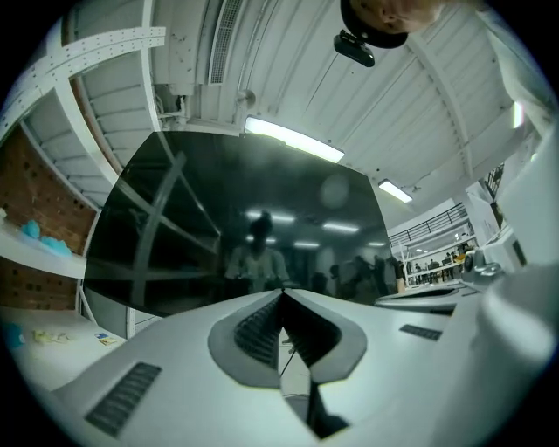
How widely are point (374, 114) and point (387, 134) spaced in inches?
14.08

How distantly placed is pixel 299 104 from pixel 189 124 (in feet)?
4.062

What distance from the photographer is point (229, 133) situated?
126.3 centimetres

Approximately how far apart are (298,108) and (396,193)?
193.2 centimetres

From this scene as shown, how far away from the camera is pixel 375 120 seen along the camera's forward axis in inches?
44.90

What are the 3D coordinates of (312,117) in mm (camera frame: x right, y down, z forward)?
(364, -1195, 1225)

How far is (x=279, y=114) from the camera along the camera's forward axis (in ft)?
4.000

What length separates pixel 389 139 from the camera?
50.79 inches

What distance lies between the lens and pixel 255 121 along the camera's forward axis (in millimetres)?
1008

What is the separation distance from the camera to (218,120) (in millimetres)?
1275

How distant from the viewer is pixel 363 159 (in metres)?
1.617

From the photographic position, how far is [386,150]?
1.441 meters

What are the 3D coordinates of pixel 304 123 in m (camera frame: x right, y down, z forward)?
(0.283, -1.157, 1.296)

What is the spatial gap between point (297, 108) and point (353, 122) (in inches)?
26.89
